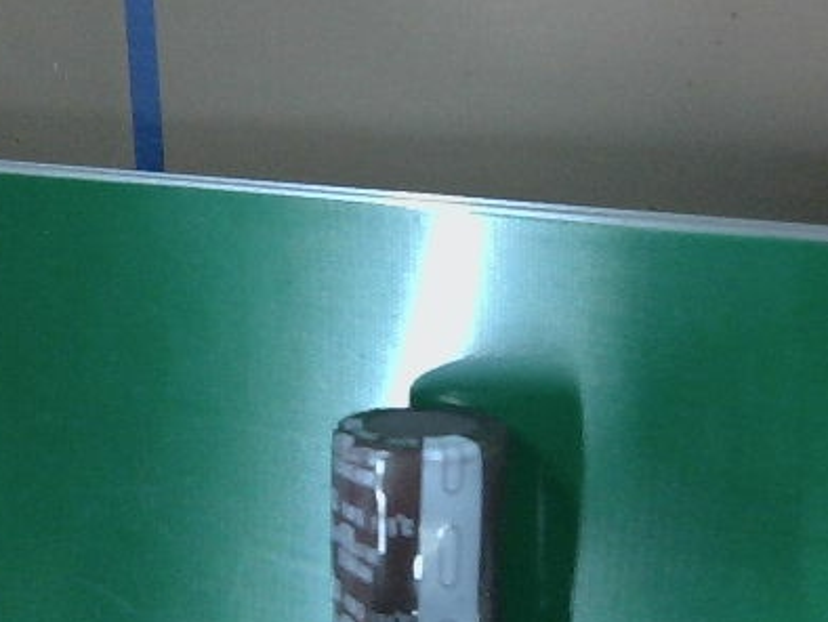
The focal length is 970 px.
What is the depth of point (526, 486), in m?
0.173
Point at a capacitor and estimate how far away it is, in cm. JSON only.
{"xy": [412, 471], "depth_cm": 15.3}
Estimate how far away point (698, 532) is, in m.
0.162
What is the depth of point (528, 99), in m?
0.229
